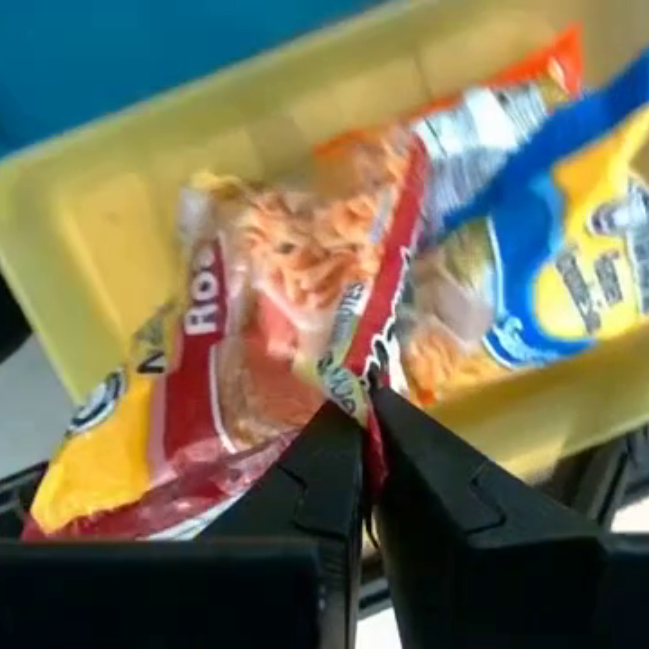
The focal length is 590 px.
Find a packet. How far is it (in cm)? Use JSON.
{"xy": [548, 271], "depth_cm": 17.0}
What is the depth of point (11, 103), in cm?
25.4
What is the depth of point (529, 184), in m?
0.168
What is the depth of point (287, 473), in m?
0.072
